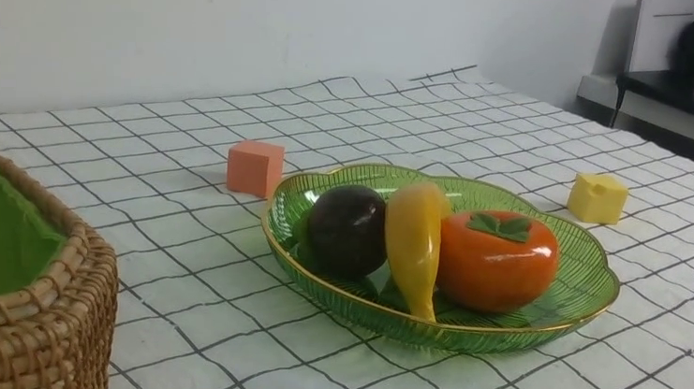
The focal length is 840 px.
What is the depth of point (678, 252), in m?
0.768
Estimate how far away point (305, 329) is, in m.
0.538
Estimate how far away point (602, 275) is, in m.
0.581
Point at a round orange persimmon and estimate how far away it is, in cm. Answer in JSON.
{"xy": [496, 271], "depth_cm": 54.1}
